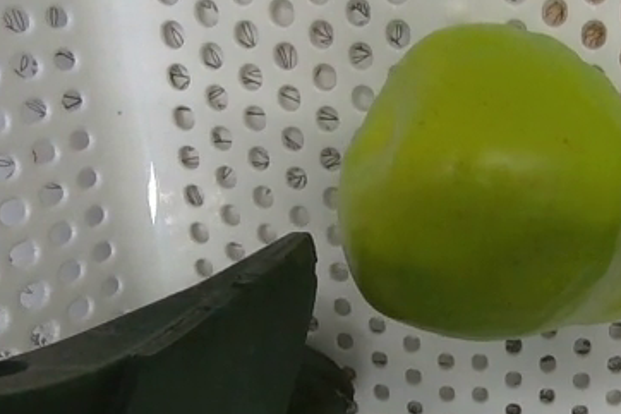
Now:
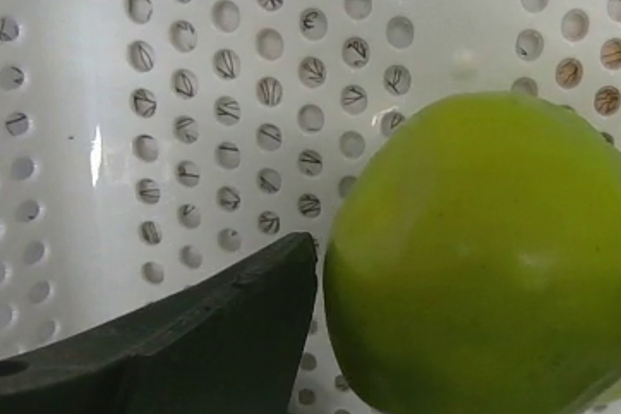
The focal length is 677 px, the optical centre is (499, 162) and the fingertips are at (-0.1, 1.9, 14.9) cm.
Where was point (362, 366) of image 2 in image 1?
[369, 275]
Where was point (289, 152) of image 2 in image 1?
[308, 110]
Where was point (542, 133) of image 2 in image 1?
[517, 52]
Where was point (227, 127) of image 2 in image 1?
[251, 93]
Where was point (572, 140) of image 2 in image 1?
[546, 57]
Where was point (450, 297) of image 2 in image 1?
[440, 200]
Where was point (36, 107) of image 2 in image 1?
[87, 85]
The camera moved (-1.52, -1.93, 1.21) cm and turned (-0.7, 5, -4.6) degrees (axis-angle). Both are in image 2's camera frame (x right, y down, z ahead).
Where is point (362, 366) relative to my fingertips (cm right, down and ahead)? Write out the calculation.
Same point in image 1: (369, 275)
Lens distortion: small
Without the rotation = (369, 275) rotated by (0.7, -5, 4.6) degrees = (298, 255)
Parallax in y = 255 - 366 = -111 px
Pixels from centre = 255 - 162 = 93 px
Depth = (focal length * move down - pixels from centre * move ahead) / parallax = (677 * (-1.93) - 93 * 1.21) / (-111) = (-1306.61 - 112.53) / (-111) = -1419.14 / (-111) = 12.8 cm
Right of the camera = (x - centre x) * depth / focal length = (362 - 499) * 12.8 / 677 = -2.6 cm
Down from the camera = (y - centre y) * depth / focal length = (366 - 162) * 12.8 / 677 = 3.9 cm
Offset = (right, down, depth) - fingertips = (-2.6, 3.9, 12.8) - (-0.1, 1.9, 14.9) = (-2.5, 2.0, -2.1) cm
Between the fingers? maybe
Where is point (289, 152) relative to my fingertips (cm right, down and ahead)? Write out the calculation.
Same point in image 1: (308, 110)
Lens distortion: small
Without the rotation = (308, 110) rotated by (0.7, -5, 4.6) degrees = (248, 82)
Parallax in y = 82 - 152 = -70 px
Pixels from centre = 82 - 162 = -80 px
Depth = (focal length * move down - pixels from centre * move ahead) / parallax = (677 * (-1.93) - (-80) * 1.21) / (-70) = (-1306.61 - (-96.8)) / (-70) = -1209.81 / (-70) = 17.3 cm
Right of the camera = (x - centre x) * depth / focal length = (289 - 499) * 17.3 / 677 = -5.4 cm
Down from the camera = (y - centre y) * depth / focal length = (152 - 162) * 17.3 / 677 = -0.3 cm
Offset = (right, down, depth) - fingertips = (-5.4, -0.3, 17.3) - (-0.1, 1.9, 14.9) = (-5.3, -2.2, 2.4) cm
Between the fingers? no
